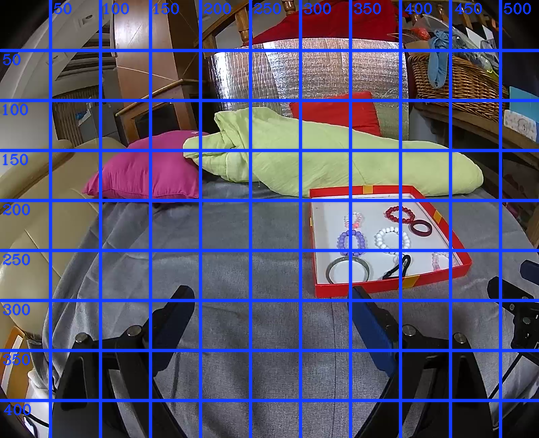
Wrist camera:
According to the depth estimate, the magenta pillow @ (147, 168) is 50.3cm from the camera.
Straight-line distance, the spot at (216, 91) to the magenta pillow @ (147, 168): 67.0cm.
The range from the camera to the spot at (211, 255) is 37.4cm.
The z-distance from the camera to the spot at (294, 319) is 24.7cm.
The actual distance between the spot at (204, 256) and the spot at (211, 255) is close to 1.5cm.
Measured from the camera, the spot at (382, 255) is 29.4cm away.
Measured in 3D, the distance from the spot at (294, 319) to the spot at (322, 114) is 89.8cm.
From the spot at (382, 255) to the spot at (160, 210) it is 59.9cm.
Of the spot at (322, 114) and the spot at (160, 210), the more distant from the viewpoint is the spot at (322, 114).
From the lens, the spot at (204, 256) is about 37.5cm away.
